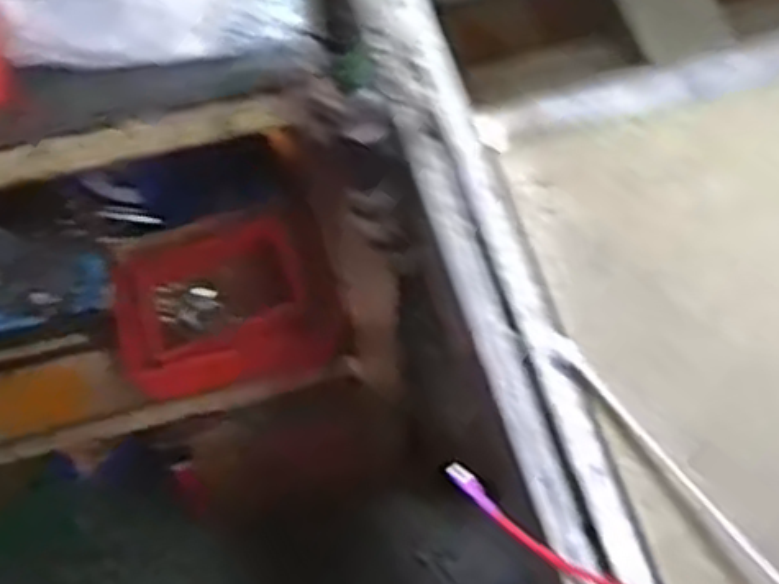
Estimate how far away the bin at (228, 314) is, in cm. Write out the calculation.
Edges: (112, 325), (332, 277)
Actual span ≈ 21.6 cm
Apparent span = √((332 − 112)² + (325 − 277)²) = 225 px
Focal length ≈ 1020 px
Distance from the camera = focal length × actual span ÷ apparent span = 1020 × 21.6 ÷ 225 = 97.9 cm
